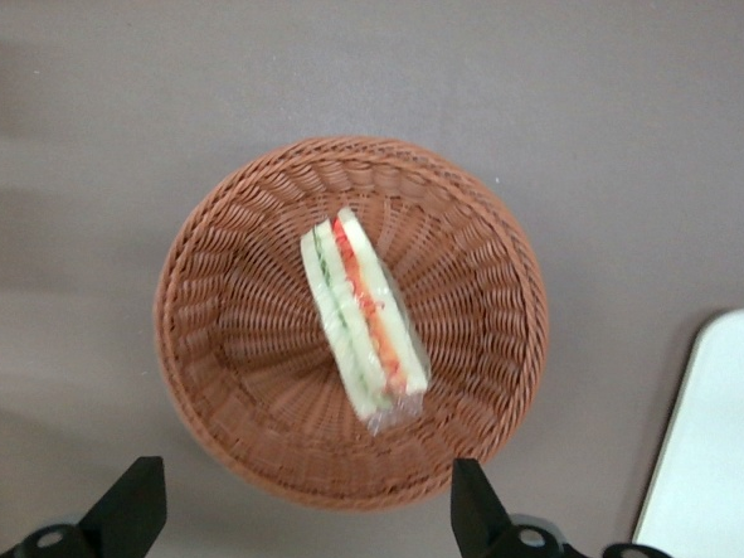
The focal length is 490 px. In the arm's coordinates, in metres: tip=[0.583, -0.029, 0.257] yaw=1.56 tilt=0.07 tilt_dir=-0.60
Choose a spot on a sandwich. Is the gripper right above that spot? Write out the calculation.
Sandwich: at (361, 315)
Where the gripper would land: (337, 338)
Error right in the image ≈ 0.016 m
Error up in the image ≈ 0.013 m
Image right, in the arm's axes = (cos(yaw), sin(yaw)) = (cos(1.56), sin(1.56)) = (0.011, 1.000)
Image up, in the arm's axes = (-sin(yaw), cos(yaw)) = (-1.000, 0.011)
Move = error right × image right + error up × image up = 0.016 × (0.011, 1.000) + 0.013 × (-1.000, 0.011) = (-0.013, 0.016) m
Target = tip + move = (0.583, -0.029) + (-0.013, 0.016) = (0.570, -0.013) m
Distance to move = √((-0.013)² + 0.016²) = 0.021 m
Lined up (within 0.02 m)? 0.021 ≥ 0.02, so no
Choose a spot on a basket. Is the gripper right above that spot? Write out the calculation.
Basket: at (233, 329)
Where the gripper would land: (337, 338)
Error right in the image ≈ -0.093 m
Error up in the image ≈ -0.020 m
Image right, in the arm's axes = (cos(yaw), sin(yaw)) = (cos(1.56), sin(1.56)) = (0.011, 1.000)
Image up, in the arm's axes = (-sin(yaw), cos(yaw)) = (-1.000, 0.011)
Move = error right × image right + error up × image up = -0.093 × (0.011, 1.000) + (-0.020) × (-1.000, 0.011) = (0.019, -0.093) m
Target = tip + move = (0.583, -0.029) + (0.019, -0.093) = (0.602, -0.122) m
Distance to move = √(0.019² + (-0.093)²) = 0.095 m
Lined up (within 0.02 m)? 0.095 ≥ 0.02, so no
